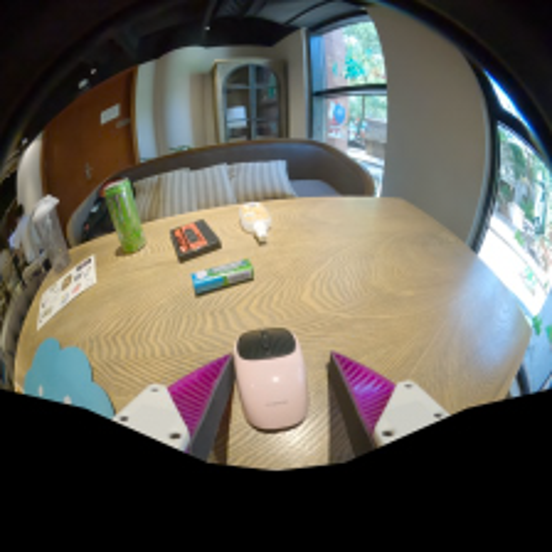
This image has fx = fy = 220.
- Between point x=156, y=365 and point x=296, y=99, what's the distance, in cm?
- 265.1cm.
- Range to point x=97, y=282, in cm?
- 30.5cm.
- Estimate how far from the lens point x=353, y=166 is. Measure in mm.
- 1069mm.
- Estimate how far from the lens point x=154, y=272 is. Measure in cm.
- 32.2cm.
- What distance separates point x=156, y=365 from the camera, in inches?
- 7.6in.
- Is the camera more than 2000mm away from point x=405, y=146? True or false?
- False.
